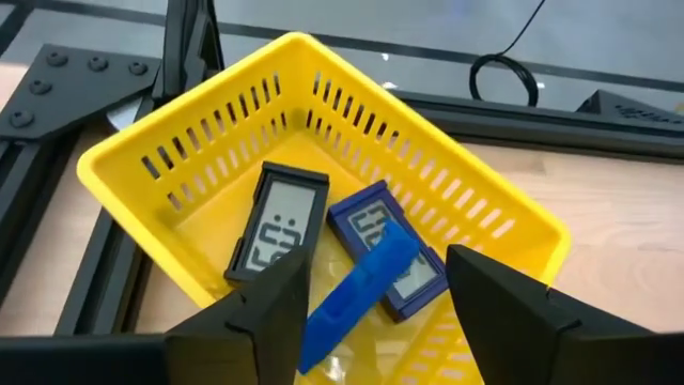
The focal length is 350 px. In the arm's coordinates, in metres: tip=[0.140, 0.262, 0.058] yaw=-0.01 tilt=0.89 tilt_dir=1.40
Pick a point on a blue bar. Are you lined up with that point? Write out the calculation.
Blue bar: pixel (358, 294)
Going straight down, the gripper lands at: (363, 273)
Error right in the image ≈ -0.002 m
Error up in the image ≈ -0.007 m
Image right, in the arm's axes = (cos(yaw), sin(yaw)) = (cos(-0.01), sin(-0.01)) = (1.000, -0.010)
Image up, in the arm's axes = (-sin(yaw), cos(yaw)) = (0.010, 1.000)
Move = error right × image right + error up × image up = -0.002 × (1.000, -0.010) + (-0.007) × (0.010, 1.000) = (-0.002, -0.007) m
New position = tip + move = (0.140, 0.262) + (-0.002, -0.007) = (0.138, 0.255) m
Distance to move = √((-0.002)² + (-0.007)²) = 0.007 m
Lined up (within 0.02 m)? 0.007 < 0.02, so yes
